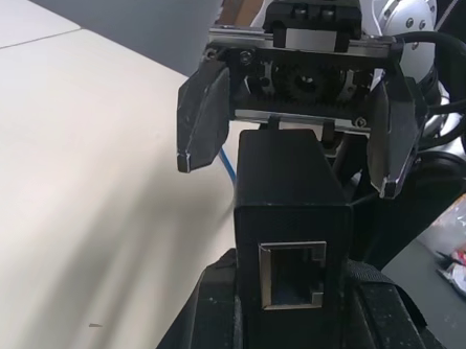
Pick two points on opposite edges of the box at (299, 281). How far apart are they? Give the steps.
Physical size ≈ 1.9 cm
Edge pixels: (237, 281), (342, 281)
Size in the image = 342 − 237 = 105 px
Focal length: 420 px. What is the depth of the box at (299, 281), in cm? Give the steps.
Distance from the camera = focal length × physical size / size in the image = 420 × 1.9 / 105 = 7.6 cm
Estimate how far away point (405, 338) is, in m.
0.065
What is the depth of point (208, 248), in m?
0.312
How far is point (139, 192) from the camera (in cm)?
32.8
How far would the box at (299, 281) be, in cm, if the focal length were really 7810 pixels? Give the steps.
Distance from the camera = focal length × physical size / size in the image = 7810 × 1.9 / 105 = 141.3 cm
